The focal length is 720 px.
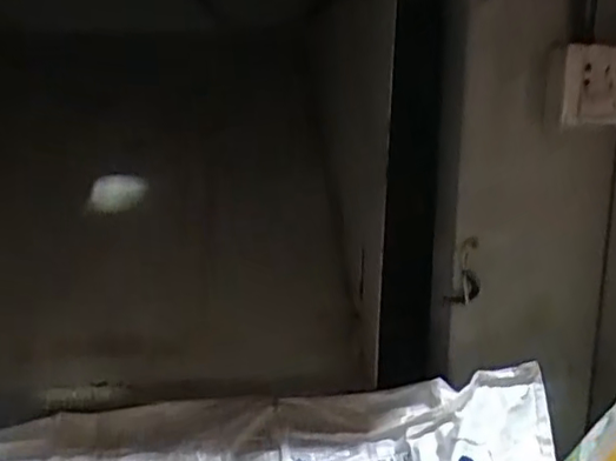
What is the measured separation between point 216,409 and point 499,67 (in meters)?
0.516

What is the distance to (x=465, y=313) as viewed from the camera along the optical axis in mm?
886

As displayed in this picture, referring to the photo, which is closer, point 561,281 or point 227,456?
point 227,456

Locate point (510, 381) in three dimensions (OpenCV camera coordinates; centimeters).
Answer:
(23.5, 17.6, 83.5)

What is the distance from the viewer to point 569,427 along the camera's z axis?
937 mm

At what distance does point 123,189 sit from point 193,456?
20.11 inches

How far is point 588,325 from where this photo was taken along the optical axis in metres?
0.910

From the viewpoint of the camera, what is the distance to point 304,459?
0.804m

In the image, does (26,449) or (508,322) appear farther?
(508,322)

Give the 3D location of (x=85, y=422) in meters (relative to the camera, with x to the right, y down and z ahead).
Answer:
(-0.249, 0.216, 0.819)

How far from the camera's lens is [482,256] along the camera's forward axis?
34.05 inches

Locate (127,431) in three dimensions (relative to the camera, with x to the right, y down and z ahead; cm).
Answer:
(-20.3, 22.6, 82.3)

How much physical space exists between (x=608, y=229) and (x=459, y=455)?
1.110 feet

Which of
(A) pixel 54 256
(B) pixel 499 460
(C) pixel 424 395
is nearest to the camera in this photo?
(B) pixel 499 460

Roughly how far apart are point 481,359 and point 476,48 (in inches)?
15.00

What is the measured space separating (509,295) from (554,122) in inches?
8.82

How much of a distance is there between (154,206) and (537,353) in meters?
0.520

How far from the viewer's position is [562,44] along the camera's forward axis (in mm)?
889

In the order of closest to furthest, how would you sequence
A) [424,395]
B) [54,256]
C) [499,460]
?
[499,460] < [424,395] < [54,256]

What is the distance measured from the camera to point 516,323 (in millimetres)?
898

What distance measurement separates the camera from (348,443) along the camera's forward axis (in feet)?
2.731

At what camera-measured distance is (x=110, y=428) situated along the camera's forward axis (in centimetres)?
82.2

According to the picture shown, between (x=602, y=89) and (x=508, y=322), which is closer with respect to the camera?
(x=602, y=89)
